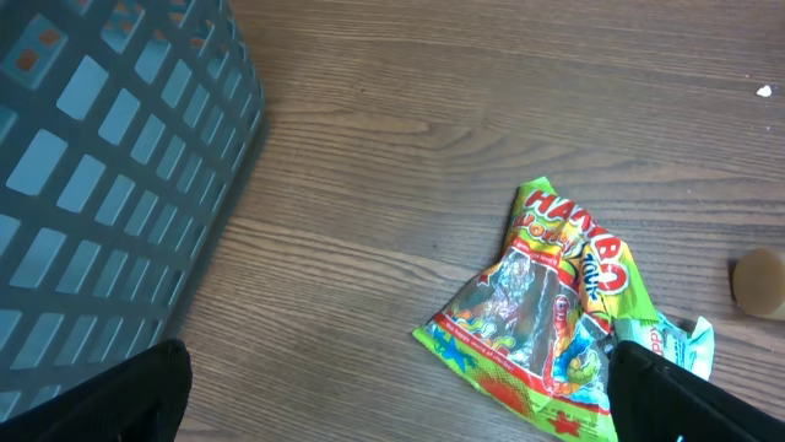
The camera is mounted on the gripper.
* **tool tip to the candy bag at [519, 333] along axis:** 0.136 metres
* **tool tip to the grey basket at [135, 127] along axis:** 0.134 metres
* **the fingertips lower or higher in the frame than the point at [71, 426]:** higher
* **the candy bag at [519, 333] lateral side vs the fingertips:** right
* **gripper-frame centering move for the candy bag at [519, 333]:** 0.084 metres right, 0.112 metres down
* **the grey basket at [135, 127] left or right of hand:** left
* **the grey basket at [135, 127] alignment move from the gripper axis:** 0.134 metres left, 0.027 metres up
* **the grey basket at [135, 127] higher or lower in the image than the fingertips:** higher
